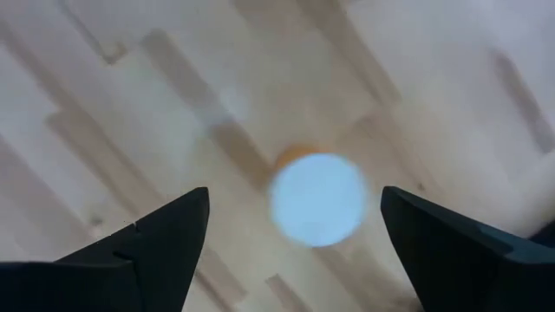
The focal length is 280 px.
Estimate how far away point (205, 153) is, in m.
0.193
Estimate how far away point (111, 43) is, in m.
0.181
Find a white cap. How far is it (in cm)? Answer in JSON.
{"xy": [318, 198], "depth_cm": 13.4}
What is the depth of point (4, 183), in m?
0.192
